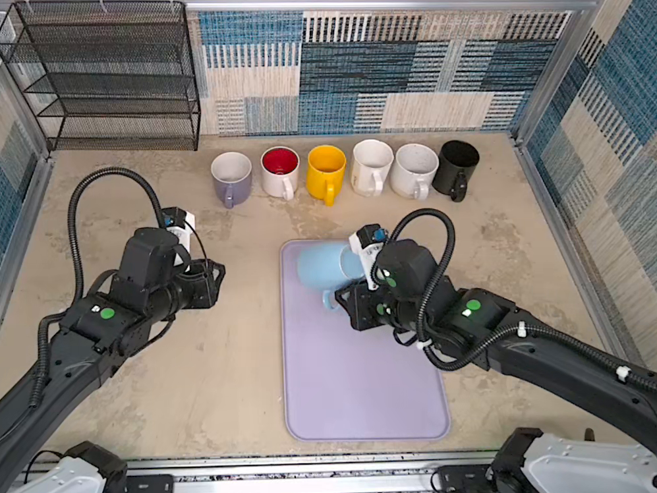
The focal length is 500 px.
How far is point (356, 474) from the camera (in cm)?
78.7
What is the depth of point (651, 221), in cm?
86.7
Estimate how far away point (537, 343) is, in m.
0.525
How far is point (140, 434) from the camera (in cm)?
81.9
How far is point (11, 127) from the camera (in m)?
1.143
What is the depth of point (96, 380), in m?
0.534
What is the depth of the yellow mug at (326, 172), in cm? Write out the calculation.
Edges: (322, 200), (329, 143)
Real size ≈ 12.8 cm
Apparent size = √((329 − 322)² + (200 − 143)²) = 57 px
Distance = focal length × real size / apparent size = 500 × 12.8 / 57 = 112.3 cm
